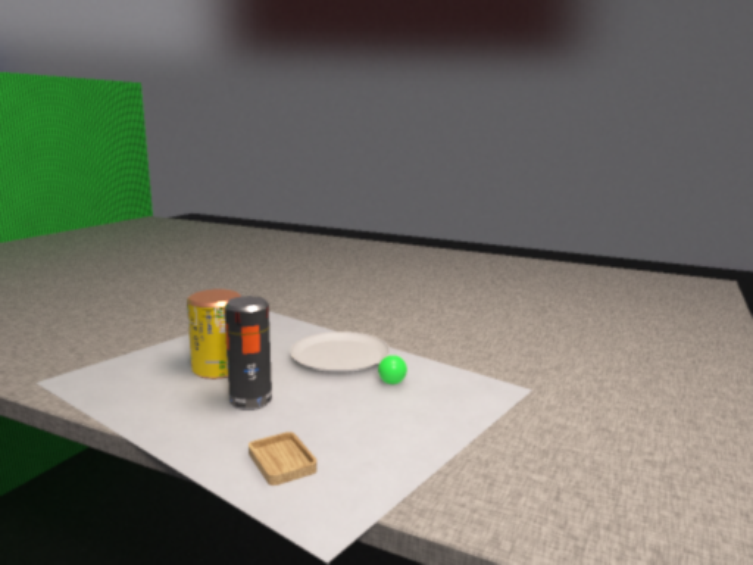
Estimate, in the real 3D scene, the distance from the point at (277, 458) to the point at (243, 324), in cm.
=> 16.2
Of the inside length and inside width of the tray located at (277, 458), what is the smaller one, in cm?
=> 4.6
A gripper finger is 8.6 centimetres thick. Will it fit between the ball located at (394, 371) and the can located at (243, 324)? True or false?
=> true
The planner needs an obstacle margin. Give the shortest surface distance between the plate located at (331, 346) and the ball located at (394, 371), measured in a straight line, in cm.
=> 2.3
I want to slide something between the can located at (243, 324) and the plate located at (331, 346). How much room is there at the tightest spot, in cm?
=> 8.1
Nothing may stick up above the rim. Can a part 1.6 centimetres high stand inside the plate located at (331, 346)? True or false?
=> false
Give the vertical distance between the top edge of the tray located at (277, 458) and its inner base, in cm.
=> 0.8
